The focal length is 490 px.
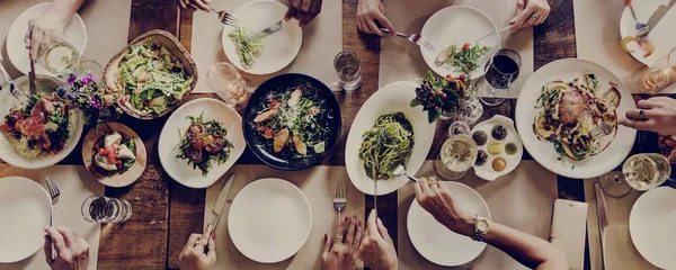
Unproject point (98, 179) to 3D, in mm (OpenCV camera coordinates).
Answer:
(-1036, 193, 2113)

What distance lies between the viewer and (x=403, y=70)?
2.23 metres

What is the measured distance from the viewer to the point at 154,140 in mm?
2178

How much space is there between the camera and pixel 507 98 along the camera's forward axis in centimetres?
218

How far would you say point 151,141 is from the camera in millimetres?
2176

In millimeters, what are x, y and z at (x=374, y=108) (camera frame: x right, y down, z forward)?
(158, -114, 2107)

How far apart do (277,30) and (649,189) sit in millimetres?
1749

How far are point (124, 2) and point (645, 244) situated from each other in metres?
2.55

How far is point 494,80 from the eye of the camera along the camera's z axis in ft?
6.84

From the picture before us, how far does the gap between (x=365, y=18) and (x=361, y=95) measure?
34cm

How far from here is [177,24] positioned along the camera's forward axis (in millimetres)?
2258

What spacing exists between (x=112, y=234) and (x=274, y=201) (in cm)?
72

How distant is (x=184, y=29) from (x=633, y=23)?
80.7 inches

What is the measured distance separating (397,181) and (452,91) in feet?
1.45

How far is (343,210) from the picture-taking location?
6.99ft

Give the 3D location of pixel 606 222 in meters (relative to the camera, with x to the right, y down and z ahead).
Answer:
(1.14, 0.37, 2.07)

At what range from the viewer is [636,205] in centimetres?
206

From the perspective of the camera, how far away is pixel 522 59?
222cm
